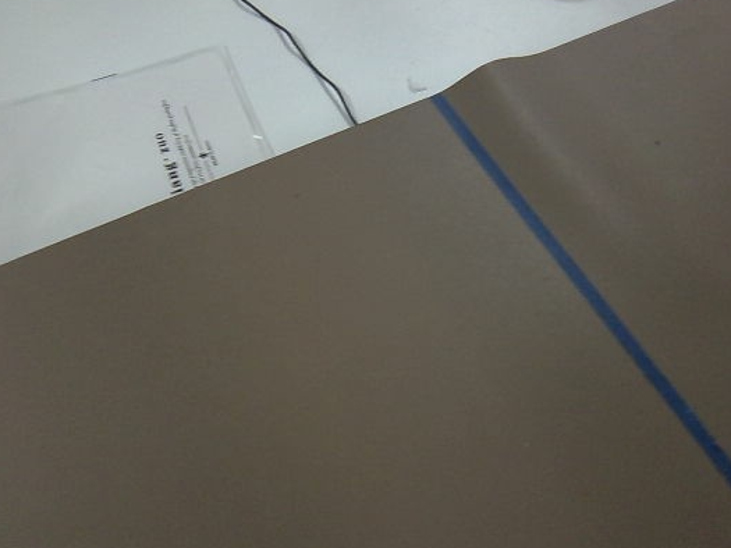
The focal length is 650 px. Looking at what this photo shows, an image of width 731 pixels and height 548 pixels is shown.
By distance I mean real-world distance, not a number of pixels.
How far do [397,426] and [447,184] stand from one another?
0.178 m

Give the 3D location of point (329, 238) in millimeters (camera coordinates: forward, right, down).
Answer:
(439, -24, -24)

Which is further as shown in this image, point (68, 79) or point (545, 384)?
point (68, 79)

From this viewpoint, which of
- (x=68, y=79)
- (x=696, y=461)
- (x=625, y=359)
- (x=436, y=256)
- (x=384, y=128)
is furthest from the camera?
(x=68, y=79)

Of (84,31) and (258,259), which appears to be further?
(84,31)

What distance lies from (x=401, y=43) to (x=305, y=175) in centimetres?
28.8

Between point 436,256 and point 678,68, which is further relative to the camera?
point 678,68

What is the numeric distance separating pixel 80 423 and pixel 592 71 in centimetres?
44.4

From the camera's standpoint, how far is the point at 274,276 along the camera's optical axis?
425 millimetres

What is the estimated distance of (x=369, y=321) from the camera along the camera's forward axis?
0.408 m

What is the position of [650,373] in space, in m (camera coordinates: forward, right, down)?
(0.389, 0.172, 0.060)

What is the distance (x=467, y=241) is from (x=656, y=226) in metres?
0.129

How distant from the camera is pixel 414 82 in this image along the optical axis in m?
0.653

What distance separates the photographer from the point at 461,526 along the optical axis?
13.70 inches

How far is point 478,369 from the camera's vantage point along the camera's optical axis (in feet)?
1.286

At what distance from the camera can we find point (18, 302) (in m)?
0.417

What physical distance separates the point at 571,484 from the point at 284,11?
57.0cm

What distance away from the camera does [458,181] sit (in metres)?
0.460

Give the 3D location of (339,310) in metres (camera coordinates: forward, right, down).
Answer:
(0.412, -0.017, 0.024)

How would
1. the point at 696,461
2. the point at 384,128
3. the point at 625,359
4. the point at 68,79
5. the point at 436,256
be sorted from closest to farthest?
1. the point at 696,461
2. the point at 625,359
3. the point at 436,256
4. the point at 384,128
5. the point at 68,79

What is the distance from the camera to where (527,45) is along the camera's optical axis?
26.64 inches

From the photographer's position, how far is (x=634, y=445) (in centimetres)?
36.8

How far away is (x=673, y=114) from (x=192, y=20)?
1.620 ft
